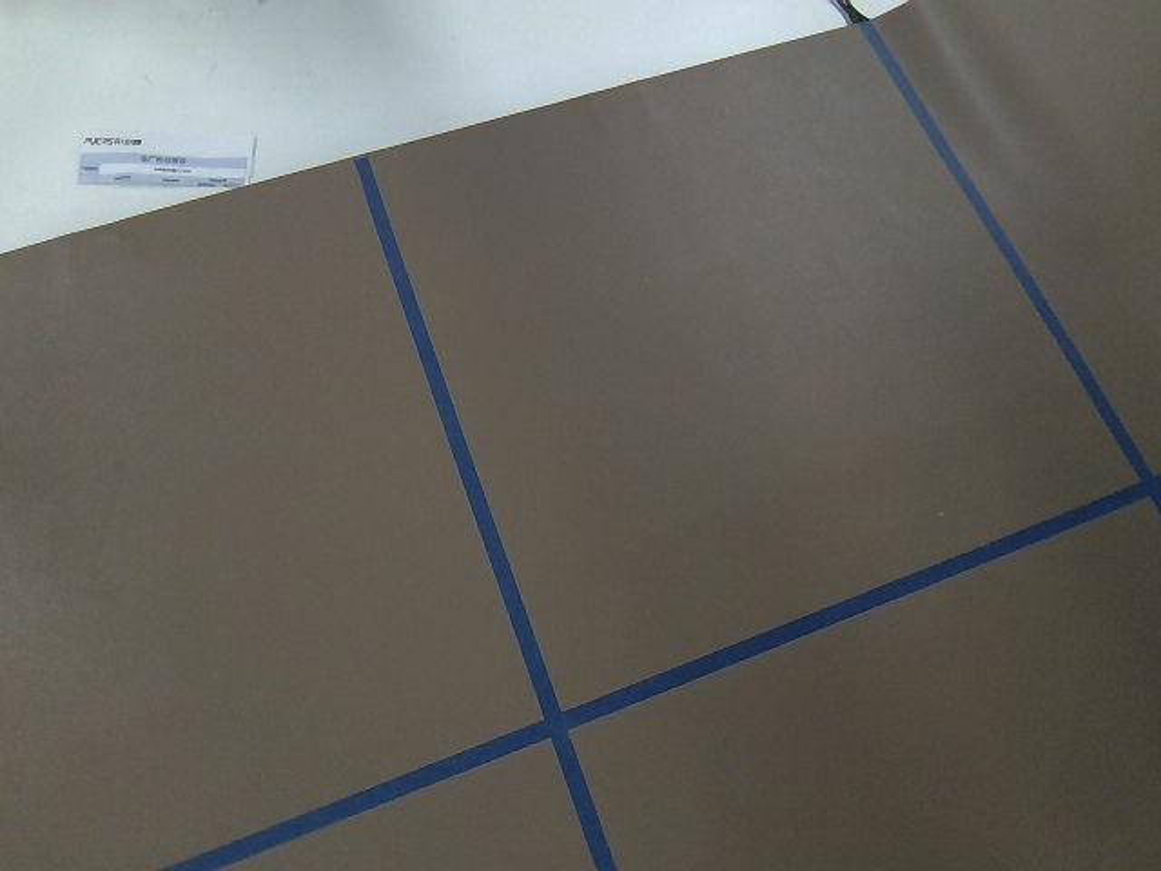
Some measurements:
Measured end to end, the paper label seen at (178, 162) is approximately 5 inches.
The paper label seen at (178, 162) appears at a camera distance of 27 inches.
